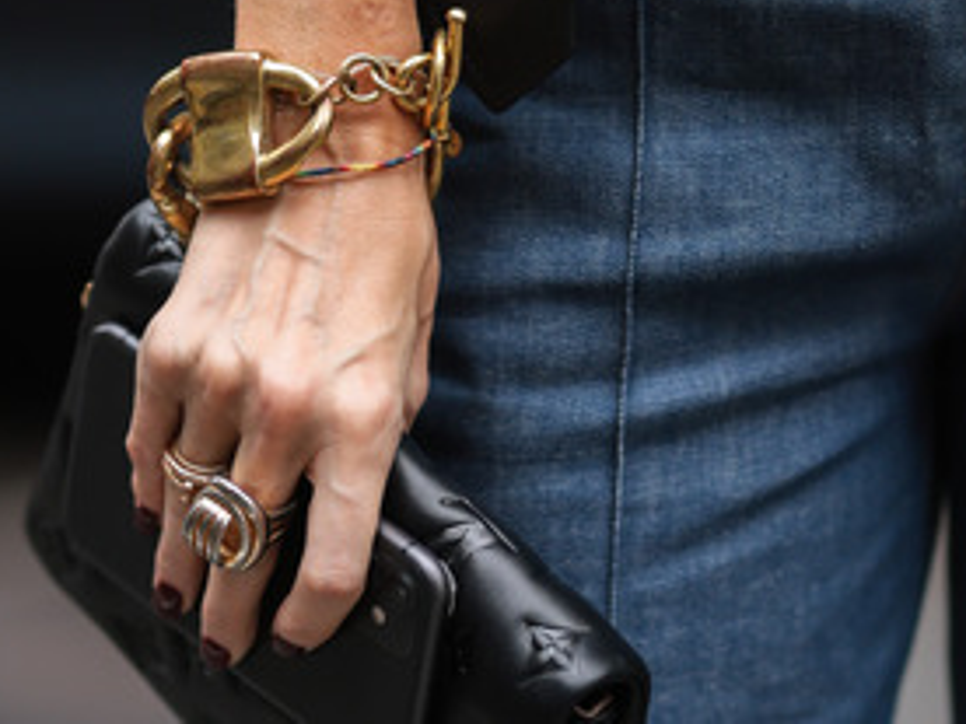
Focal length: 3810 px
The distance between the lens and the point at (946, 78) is 106.9 centimetres.
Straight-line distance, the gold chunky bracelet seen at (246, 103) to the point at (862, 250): 18.5 centimetres.
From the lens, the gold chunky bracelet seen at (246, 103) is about 102.8 centimetres away.
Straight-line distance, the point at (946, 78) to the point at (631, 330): 11.8 centimetres.
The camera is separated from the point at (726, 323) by 110.3 centimetres.
